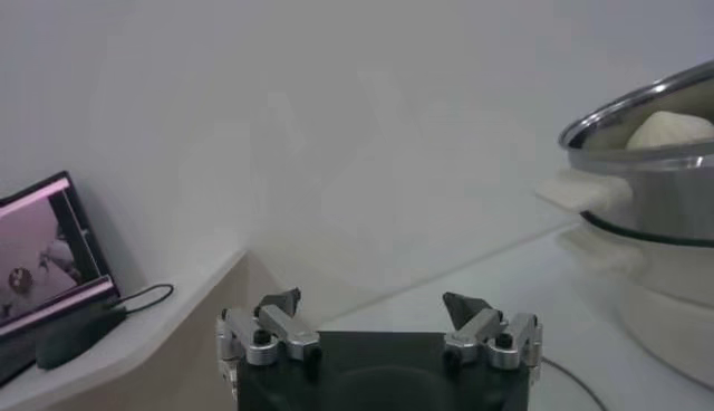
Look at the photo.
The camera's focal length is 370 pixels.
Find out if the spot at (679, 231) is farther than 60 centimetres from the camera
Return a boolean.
false
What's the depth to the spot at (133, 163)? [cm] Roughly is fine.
66 centimetres, roughly.
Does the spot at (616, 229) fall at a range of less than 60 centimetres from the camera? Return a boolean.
true
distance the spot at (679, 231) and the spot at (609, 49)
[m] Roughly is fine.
Just about 0.45 metres.
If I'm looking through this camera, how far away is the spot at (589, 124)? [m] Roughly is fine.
0.40 metres, roughly.
